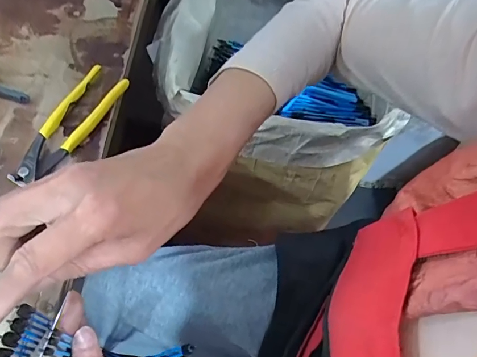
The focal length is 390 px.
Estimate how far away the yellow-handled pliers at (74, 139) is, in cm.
42.2
